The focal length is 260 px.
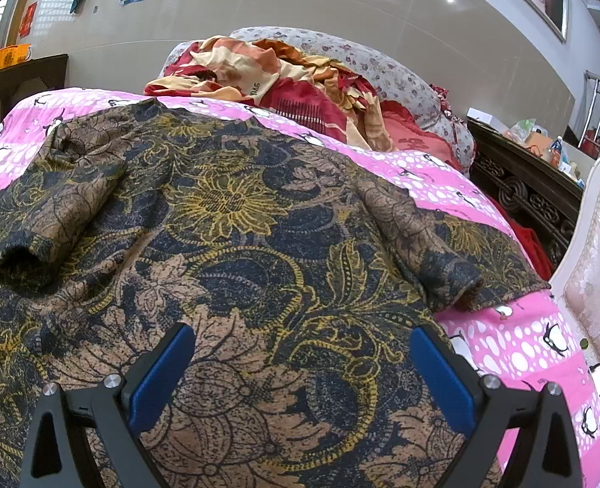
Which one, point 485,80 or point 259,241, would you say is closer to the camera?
point 259,241

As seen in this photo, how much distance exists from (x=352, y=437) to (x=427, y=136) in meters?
0.965

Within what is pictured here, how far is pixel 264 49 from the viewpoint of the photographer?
0.665 meters

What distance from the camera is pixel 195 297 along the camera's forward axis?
0.145 m

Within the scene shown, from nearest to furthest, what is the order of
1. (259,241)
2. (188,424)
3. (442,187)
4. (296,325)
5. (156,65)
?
(188,424), (296,325), (259,241), (442,187), (156,65)

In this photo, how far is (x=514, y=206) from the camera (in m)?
0.829

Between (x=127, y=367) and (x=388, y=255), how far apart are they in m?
0.202

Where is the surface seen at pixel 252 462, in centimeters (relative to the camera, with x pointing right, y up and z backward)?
(-2.1, -9.7, -8.3)

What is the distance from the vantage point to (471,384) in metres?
0.061

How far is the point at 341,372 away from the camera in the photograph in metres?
0.135

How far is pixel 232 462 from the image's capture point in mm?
81

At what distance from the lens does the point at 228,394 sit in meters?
0.107

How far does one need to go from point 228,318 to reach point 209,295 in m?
0.020

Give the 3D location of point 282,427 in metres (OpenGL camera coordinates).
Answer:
(-0.008, -0.088, -0.102)

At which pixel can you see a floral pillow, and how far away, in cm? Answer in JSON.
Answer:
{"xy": [379, 67], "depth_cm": 77.8}

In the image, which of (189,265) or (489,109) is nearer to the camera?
(189,265)

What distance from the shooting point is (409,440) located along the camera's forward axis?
103 mm

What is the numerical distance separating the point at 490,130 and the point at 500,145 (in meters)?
0.109
